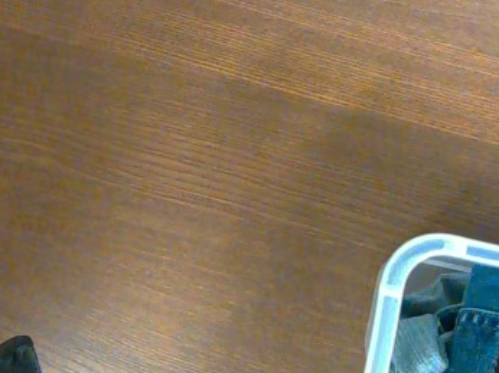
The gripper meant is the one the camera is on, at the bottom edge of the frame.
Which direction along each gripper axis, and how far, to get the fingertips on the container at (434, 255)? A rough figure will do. Right by 0.08 meters, then down by 0.05 meters, then forward by 0.11 meters
